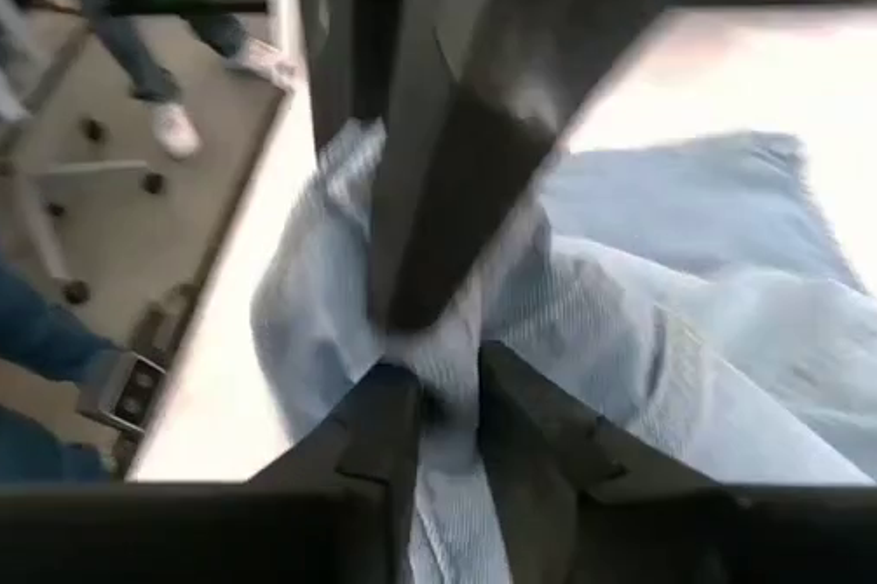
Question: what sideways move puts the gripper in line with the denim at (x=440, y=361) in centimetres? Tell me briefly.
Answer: Roughly 0.3 centimetres to the left.

